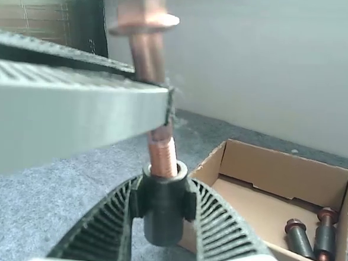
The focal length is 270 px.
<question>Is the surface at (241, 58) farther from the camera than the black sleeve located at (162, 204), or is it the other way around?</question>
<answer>The surface at (241, 58).</answer>
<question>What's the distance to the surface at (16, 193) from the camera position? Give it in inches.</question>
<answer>13.9 in.</answer>
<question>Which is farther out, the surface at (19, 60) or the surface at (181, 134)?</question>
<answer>The surface at (181, 134).</answer>
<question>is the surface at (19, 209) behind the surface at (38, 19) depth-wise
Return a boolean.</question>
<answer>False</answer>
